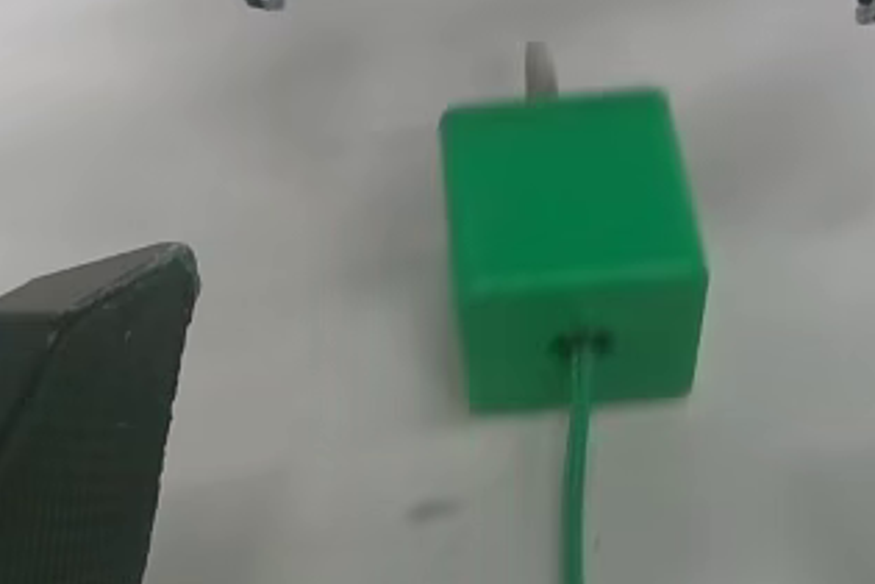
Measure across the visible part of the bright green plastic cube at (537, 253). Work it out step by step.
Real size ≈ 2.8 cm
Edge pixels: (451, 262), (697, 239)
Size in pixels = sqrt((697 - 451)^2 + (262 - 239)^2) = 247 px
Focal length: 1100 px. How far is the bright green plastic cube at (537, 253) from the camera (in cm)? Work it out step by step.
Distance from the camera = focal length * real size / size in pixels = 1100 * 2.8 / 247 = 12.5 cm
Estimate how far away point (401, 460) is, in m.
0.137
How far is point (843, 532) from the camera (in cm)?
12.4
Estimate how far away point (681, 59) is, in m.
0.181
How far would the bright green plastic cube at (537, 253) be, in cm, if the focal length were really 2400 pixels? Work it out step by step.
Distance from the camera = focal length * real size / size in pixels = 2400 * 2.8 / 247 = 27.2 cm
